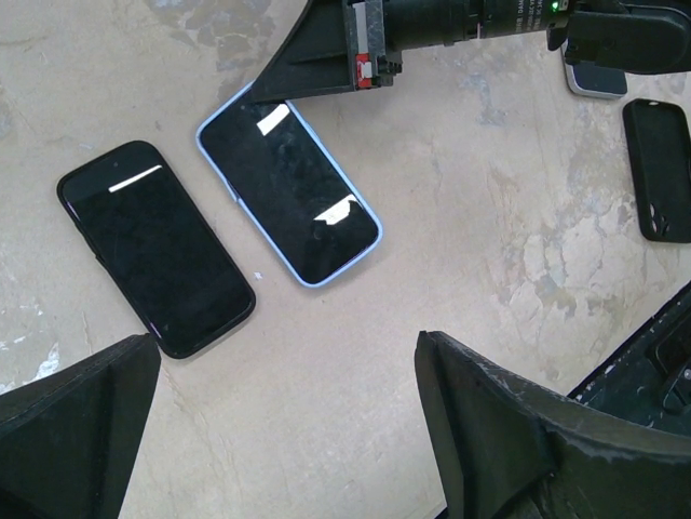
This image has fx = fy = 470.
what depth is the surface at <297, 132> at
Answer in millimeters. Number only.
359
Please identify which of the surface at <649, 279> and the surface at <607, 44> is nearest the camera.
surface at <607, 44>
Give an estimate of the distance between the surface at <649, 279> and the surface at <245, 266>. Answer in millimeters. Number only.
397
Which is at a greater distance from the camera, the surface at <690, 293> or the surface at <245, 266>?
surface at <690, 293>
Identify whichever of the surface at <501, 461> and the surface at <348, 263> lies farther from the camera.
surface at <348, 263>
